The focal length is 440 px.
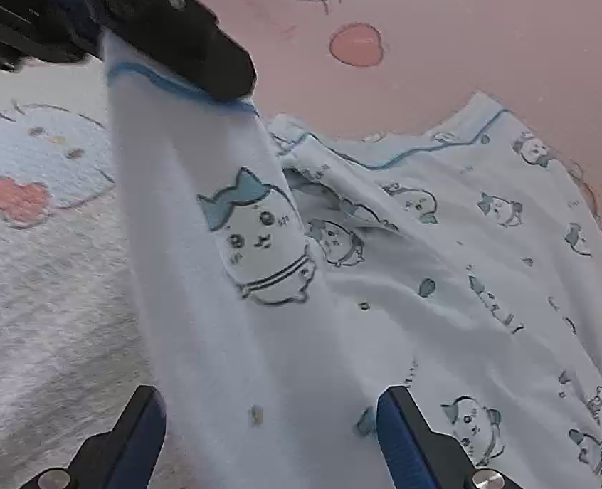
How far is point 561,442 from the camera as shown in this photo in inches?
6.96

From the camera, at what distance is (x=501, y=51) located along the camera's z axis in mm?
401

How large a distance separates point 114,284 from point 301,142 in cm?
13.3

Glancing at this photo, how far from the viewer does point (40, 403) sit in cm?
13.5

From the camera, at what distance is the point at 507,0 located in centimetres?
39.9

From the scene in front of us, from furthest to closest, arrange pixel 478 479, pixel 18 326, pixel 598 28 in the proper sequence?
pixel 598 28 → pixel 18 326 → pixel 478 479

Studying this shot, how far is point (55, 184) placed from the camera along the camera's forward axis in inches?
8.54

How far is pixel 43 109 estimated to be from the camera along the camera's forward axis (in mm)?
265

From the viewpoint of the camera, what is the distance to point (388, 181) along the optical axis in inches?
12.19

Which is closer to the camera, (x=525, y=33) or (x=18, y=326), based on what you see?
(x=18, y=326)

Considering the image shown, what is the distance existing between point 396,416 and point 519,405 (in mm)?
134

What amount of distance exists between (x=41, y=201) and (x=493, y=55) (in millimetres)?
435

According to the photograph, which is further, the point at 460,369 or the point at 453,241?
the point at 453,241

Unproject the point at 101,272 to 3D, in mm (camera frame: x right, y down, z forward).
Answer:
(-92, 12, 187)

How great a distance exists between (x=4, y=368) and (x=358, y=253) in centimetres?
18.6

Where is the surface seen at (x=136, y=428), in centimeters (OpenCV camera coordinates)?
(-3.6, 4.0, 8.6)

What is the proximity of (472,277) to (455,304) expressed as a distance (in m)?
0.03

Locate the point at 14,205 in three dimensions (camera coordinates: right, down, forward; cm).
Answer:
(-15.0, -2.3, 19.6)

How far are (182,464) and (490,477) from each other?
4.32 inches

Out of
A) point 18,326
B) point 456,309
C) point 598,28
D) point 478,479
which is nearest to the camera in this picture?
point 478,479

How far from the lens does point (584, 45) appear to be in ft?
1.19

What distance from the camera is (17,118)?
0.818 ft
